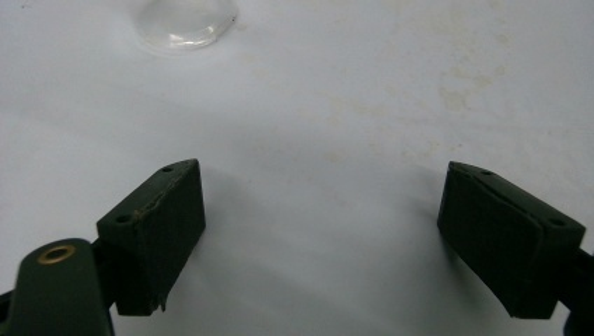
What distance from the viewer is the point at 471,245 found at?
3.06 inches

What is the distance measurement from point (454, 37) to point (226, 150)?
12.3 cm

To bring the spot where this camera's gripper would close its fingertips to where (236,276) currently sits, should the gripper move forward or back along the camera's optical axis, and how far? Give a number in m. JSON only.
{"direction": "back", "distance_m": 0.017}

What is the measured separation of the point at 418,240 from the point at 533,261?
0.133 ft

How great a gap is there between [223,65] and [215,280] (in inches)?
3.60

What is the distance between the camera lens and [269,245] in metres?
0.100

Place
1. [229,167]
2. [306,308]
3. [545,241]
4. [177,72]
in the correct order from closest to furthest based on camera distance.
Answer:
1. [545,241]
2. [306,308]
3. [229,167]
4. [177,72]

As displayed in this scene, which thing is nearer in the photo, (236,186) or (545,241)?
(545,241)

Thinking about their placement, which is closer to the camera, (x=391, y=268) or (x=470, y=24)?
(x=391, y=268)

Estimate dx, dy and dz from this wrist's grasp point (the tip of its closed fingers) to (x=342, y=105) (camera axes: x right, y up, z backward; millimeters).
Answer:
(10, 32, -15)

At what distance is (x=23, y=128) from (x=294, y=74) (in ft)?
0.363

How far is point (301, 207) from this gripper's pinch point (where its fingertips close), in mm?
12

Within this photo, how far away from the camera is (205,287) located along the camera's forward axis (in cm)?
9.3

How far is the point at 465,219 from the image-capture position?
8.0 centimetres

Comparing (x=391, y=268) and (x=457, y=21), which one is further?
(x=457, y=21)

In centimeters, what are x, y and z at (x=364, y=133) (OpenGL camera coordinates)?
(2.7, 1.3, -12.1)

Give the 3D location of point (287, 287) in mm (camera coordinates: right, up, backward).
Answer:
(-3, -37, -94)

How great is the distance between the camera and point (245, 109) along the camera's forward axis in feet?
0.410

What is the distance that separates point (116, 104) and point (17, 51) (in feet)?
0.197

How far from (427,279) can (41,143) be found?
147 millimetres

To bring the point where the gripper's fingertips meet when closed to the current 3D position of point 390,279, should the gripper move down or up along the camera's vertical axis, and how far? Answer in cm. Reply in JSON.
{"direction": "down", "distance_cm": 2.9}

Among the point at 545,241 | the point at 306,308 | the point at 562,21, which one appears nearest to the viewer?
the point at 545,241

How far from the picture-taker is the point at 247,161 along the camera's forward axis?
114mm

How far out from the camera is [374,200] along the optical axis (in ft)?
0.353

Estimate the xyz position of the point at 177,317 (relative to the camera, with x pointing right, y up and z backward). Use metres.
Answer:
(-0.035, -0.044, -0.089)

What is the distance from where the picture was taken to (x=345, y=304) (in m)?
0.092

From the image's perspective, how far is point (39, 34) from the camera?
0.468ft
